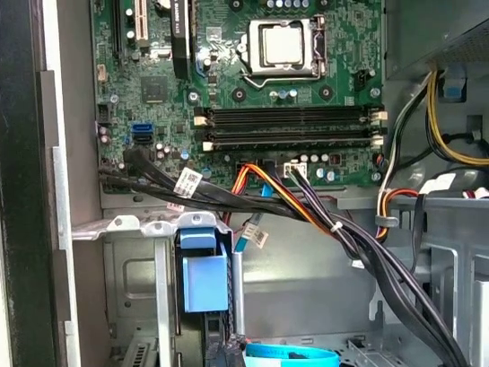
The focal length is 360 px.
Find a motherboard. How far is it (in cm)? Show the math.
Location: (219, 85)
Edge pixels: (96, 94), (380, 94)
Size in pixels = 380 - 96 = 284 px
Real size ≈ 24.2 cm
Depth = focal length · real size / size in pixels = 360 · 24.2 / 284 = 30.7 cm
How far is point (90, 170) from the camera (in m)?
0.27
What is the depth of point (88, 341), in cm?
24.4
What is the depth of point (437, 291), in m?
0.31
